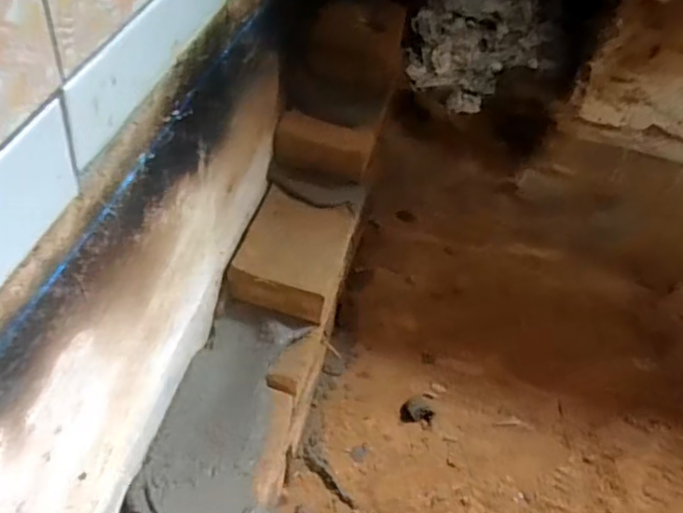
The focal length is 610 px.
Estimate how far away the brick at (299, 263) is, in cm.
67.6
